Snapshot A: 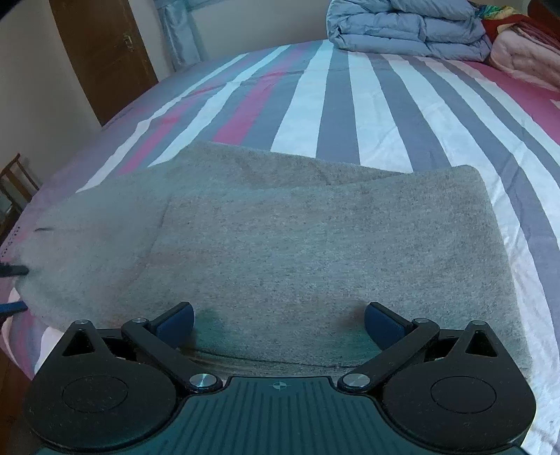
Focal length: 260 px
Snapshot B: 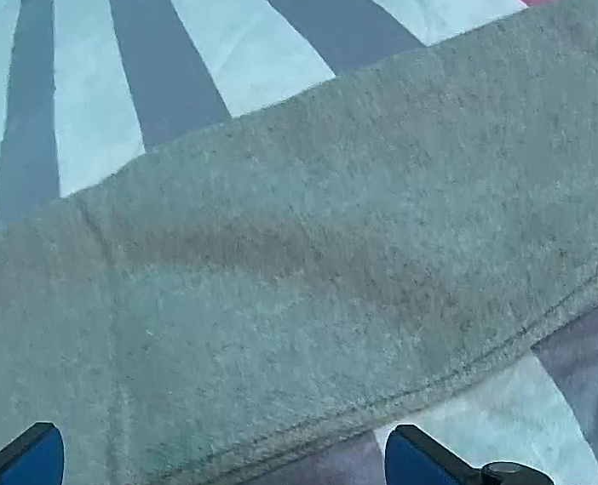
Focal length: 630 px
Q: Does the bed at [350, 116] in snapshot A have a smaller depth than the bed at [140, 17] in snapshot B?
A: yes
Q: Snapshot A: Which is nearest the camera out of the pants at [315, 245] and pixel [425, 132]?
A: the pants at [315, 245]
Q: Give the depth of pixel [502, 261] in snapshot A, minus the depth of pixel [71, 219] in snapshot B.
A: -179 mm
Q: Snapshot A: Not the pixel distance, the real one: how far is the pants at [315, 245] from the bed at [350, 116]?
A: ~241 mm
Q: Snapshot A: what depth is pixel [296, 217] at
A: ~217 mm
